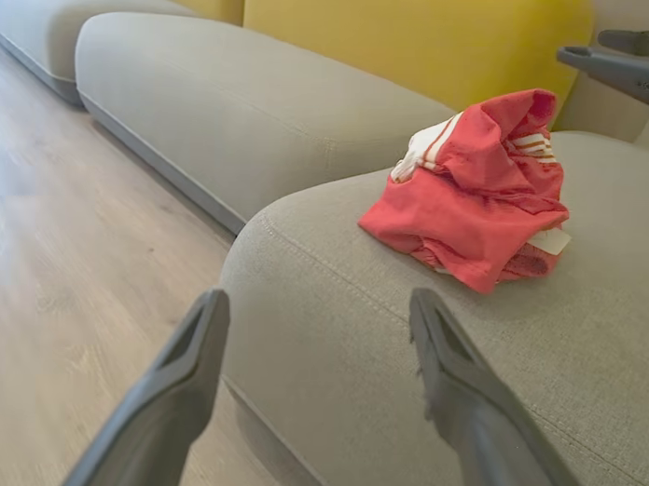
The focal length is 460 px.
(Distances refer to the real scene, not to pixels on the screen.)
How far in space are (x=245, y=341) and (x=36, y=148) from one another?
1.18 metres

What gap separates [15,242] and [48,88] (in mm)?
1136

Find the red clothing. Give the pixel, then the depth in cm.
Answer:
(474, 198), 39.9 cm

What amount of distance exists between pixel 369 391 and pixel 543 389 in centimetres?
14.3

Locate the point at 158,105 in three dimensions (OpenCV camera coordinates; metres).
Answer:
(-0.404, -0.336, 1.112)

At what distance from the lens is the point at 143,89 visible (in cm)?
115.7

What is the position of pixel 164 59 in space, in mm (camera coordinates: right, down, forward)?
(-387, -445, 1099)

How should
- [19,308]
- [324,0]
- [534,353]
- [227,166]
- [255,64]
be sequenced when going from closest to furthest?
[534,353]
[19,308]
[227,166]
[255,64]
[324,0]

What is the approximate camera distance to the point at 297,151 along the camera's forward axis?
2.646 ft

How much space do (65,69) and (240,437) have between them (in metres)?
1.47

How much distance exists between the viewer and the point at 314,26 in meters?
1.49

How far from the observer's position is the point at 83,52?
1.40 m

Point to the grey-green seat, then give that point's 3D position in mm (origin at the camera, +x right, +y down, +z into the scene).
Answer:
[623,329], at (260, 75, 387)

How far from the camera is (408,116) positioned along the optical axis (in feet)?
3.13

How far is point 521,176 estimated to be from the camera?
1.287ft

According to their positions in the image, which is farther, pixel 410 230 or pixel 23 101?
pixel 23 101

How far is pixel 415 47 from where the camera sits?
123.5 cm

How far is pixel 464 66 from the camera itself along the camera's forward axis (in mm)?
1142

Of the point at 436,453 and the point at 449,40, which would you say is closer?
the point at 436,453
